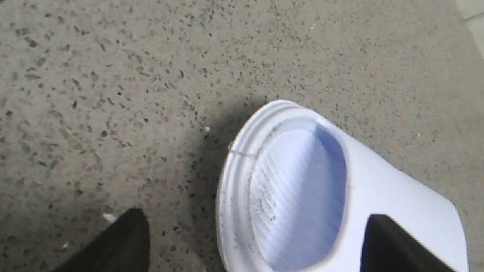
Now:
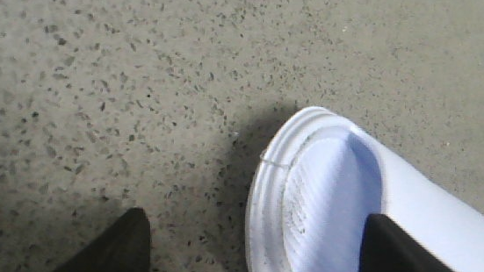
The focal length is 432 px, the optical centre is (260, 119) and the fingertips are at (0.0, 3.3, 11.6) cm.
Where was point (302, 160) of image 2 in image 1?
[270, 151]
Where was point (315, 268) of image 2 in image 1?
[286, 252]
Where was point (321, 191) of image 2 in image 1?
[291, 181]
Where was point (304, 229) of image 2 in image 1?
[274, 216]
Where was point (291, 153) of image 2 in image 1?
[257, 143]
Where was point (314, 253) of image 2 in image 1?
[285, 239]
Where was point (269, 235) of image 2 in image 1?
[238, 221]
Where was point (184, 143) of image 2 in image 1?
[155, 138]
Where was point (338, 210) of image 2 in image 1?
[309, 198]
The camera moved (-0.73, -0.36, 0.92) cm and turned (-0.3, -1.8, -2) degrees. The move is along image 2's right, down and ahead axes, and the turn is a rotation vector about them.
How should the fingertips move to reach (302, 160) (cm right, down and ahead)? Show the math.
Match in image 1: (270, 151)
Lens distortion: small
With the camera's turn undone = (270, 151) rotated by (0.3, 1.8, 2) degrees = (282, 149)
Disparity in x = 282 - 302 = -20 px
Pixels from centre = 282 - 260 = 22 px
Depth = (focal length * move right - pixels from centre * move ahead) / disparity = (432 * (-0.73) - 22 * 0.92) / (-20) = (-315.36 - 20.24) / (-20) = -335.6 / (-20) = 16.8 cm
Right of the camera = (x - centre x) * depth / focal length = (302 - 260) * 16.8 / 432 = 1.6 cm
Down from the camera = (y - centre y) * depth / focal length = (160 - 119) * 16.8 / 432 = 1.6 cm
From the fingertips = (right, down, depth) - fingertips = (1.6, 1.6, 16.8) - (0.0, 3.3, 11.6) = (1.6, -1.7, 5.2) cm
Between the fingers? no
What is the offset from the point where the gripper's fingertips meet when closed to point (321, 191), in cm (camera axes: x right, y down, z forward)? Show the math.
Match in image 1: (291, 181)
Lens distortion: small
With the camera's turn undone = (291, 181) rotated by (0.3, 1.8, 2) degrees = (302, 180)
Disparity in x = 302 - 321 = -19 px
Pixels from centre = 302 - 260 = 42 px
Depth = (focal length * move right - pixels from centre * move ahead) / disparity = (432 * (-0.73) - 42 * 0.92) / (-19) = (-315.36 - 38.64) / (-19) = -354 / (-19) = 18.6 cm
Right of the camera = (x - centre x) * depth / focal length = (321 - 260) * 18.6 / 432 = 2.6 cm
Down from the camera = (y - centre y) * depth / focal length = (191 - 119) * 18.6 / 432 = 3.1 cm
From the fingertips = (right, down, depth) - fingertips = (2.6, 3.1, 18.6) - (0.0, 3.3, 11.6) = (2.6, -0.2, 7.0) cm
Between the fingers? no
